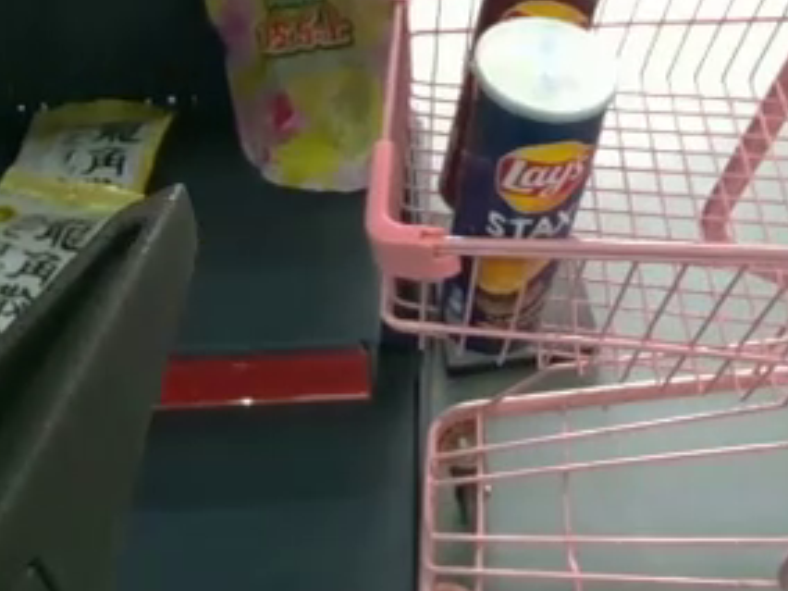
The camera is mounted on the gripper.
Would a gripper starting at the left edge of the image have less or more risk of hitting the white lid than one at the right edge?
less
A person stands in front of the camera, facing it. Which of their hands, right or left, is nearer to the white lid?
left
